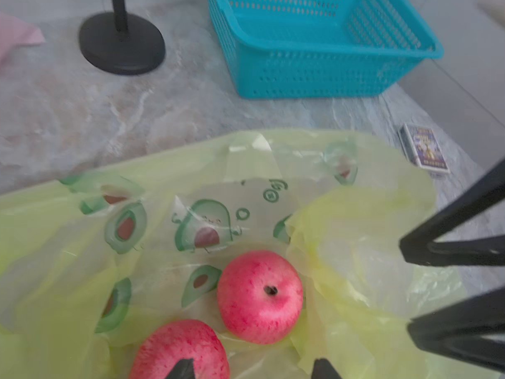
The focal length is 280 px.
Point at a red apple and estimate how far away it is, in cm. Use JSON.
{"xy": [258, 290], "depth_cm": 21.7}
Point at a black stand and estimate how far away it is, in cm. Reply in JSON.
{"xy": [121, 42], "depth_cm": 38.0}
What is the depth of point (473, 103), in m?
0.490
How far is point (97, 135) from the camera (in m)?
0.322
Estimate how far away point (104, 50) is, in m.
0.367
